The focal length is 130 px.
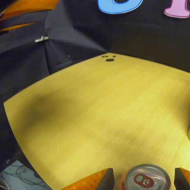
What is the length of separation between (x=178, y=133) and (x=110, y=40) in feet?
2.442

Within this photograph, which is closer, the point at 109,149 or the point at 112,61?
the point at 109,149

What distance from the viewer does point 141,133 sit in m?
0.280

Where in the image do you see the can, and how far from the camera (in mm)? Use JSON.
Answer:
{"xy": [145, 183], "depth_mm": 96}

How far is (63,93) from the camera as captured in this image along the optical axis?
50.4 centimetres

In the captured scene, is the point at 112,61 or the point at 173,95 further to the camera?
the point at 112,61

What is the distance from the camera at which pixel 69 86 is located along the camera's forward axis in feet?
1.800

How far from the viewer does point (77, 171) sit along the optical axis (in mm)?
226

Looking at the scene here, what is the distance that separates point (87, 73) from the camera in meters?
0.632

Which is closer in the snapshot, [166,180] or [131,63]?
[166,180]

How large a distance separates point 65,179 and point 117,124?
0.655 ft

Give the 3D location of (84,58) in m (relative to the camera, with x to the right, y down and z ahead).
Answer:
(-0.098, -0.298, 0.929)

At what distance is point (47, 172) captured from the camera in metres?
0.234

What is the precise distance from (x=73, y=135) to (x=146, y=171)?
0.233 metres

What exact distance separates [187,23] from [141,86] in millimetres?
380

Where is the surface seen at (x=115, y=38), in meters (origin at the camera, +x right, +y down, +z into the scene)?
(0.091, -0.400, 0.732)

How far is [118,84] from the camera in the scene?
1.627 ft

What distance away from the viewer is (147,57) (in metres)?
0.679
